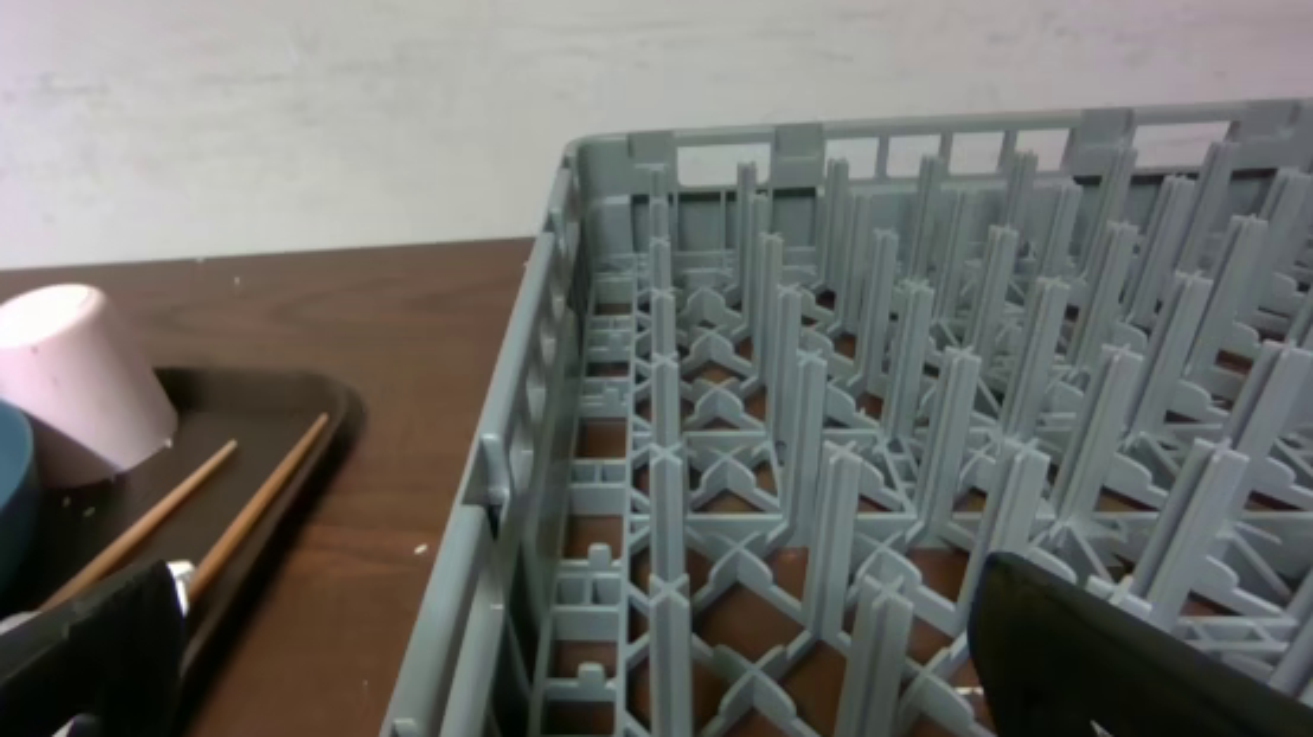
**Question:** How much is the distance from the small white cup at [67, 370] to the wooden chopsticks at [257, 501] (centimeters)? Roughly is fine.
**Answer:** 11 cm

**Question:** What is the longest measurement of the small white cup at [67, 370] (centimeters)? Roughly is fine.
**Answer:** 10 cm

